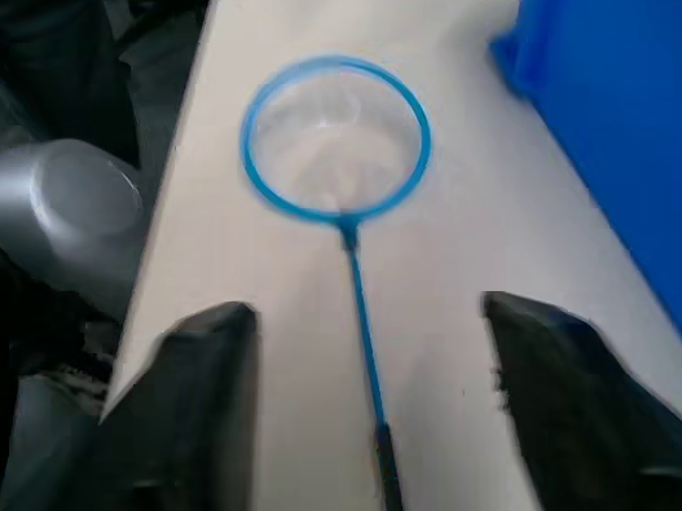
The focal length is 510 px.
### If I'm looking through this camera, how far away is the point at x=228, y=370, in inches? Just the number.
2.8

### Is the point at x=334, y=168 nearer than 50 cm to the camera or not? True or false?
True.

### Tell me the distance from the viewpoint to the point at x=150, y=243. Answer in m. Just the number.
0.200

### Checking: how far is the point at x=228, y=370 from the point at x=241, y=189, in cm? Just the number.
14.9

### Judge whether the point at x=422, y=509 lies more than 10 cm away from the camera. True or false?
True.

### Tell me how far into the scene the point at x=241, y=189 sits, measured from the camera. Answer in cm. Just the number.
21.2

